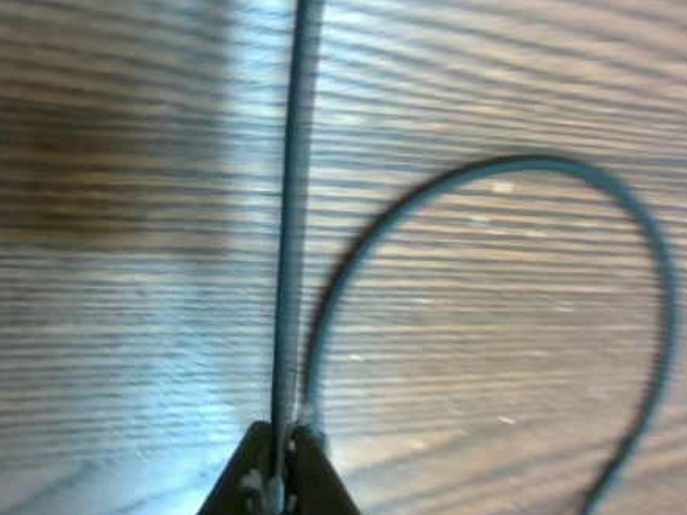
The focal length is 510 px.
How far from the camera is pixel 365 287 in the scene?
0.460 ft

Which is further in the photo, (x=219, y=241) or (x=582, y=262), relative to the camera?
(x=582, y=262)

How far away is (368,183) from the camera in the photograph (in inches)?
5.16

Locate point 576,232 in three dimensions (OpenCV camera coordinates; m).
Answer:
(0.069, -0.007, 0.159)

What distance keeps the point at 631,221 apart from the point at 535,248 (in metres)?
0.034

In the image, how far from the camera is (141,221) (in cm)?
11.4

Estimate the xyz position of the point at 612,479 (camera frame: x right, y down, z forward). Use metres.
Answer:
(0.103, 0.086, 0.206)

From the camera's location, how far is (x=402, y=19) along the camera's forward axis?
0.121 m

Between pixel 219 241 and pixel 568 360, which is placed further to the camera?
pixel 568 360

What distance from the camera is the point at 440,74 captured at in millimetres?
129

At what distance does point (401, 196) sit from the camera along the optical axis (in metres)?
0.135

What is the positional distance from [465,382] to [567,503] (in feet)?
0.268

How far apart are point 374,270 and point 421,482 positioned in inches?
3.18

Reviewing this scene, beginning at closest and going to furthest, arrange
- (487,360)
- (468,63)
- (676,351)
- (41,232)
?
(41,232) < (468,63) < (487,360) < (676,351)

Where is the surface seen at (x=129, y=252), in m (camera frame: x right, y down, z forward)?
(-0.051, -0.001, 0.115)

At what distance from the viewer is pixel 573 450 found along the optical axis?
0.192 m

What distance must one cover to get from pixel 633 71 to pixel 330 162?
0.089 meters

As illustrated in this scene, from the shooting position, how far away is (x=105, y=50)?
0.331ft

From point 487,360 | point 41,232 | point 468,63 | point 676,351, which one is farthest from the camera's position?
point 676,351

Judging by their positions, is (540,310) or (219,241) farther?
(540,310)

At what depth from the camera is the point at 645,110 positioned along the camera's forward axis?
0.504 feet

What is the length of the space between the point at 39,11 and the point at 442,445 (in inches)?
6.36

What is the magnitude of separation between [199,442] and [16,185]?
0.082 m
